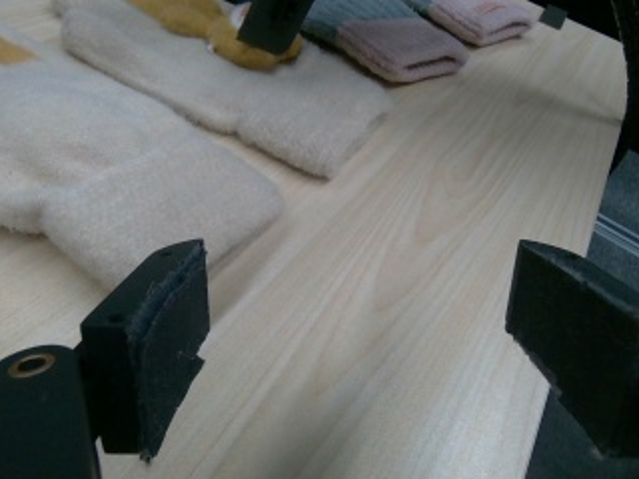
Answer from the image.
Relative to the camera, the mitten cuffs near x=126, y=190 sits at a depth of 151mm.
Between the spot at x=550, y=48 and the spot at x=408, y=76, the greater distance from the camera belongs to the spot at x=550, y=48.
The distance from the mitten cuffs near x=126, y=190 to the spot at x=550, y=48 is 350mm.
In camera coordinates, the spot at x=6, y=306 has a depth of 139mm.
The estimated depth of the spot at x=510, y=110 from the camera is 275mm.
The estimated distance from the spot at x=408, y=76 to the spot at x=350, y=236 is 127mm.
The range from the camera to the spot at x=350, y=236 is 184mm.
